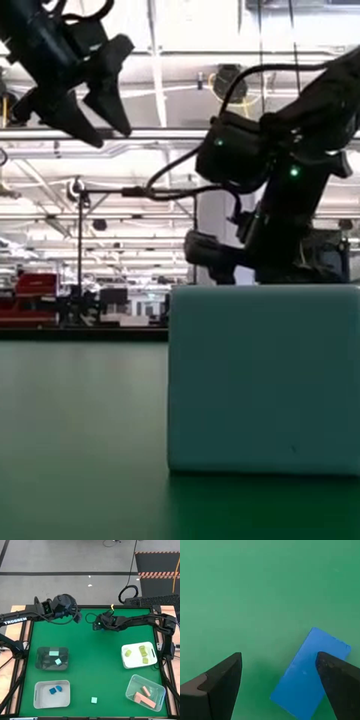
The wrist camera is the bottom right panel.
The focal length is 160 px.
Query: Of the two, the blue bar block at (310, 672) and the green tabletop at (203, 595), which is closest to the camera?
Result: the blue bar block
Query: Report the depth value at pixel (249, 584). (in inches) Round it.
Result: about 6 in
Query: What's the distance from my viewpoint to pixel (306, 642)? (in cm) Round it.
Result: about 11 cm
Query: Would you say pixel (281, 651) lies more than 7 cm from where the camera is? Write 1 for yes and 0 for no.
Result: 1
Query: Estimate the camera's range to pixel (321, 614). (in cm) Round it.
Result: about 13 cm
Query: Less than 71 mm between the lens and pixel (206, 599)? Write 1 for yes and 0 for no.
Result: 0
